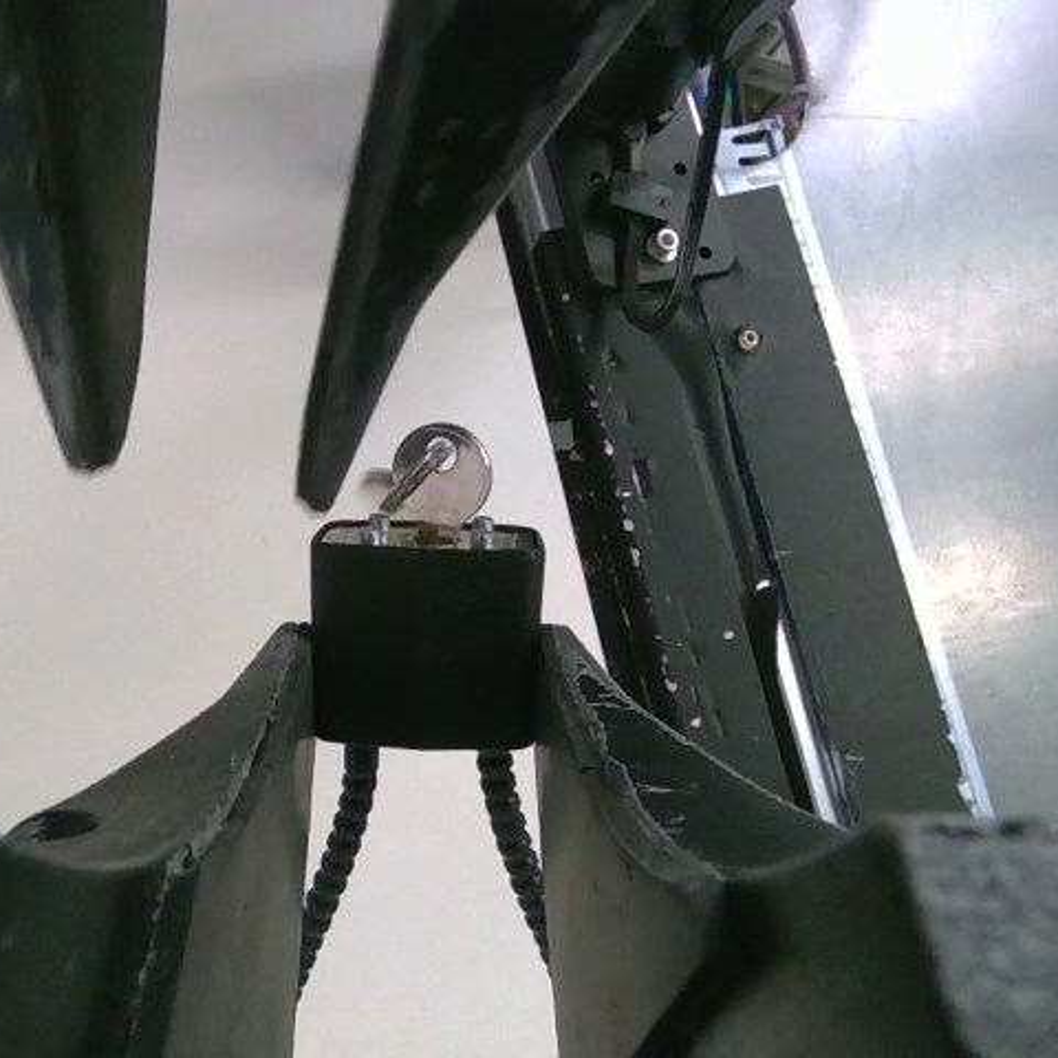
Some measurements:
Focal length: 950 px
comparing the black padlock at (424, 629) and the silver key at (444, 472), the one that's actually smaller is the silver key.
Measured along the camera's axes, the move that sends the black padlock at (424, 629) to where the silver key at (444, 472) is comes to 0 cm to the right, 2 cm up and 0 cm forward.
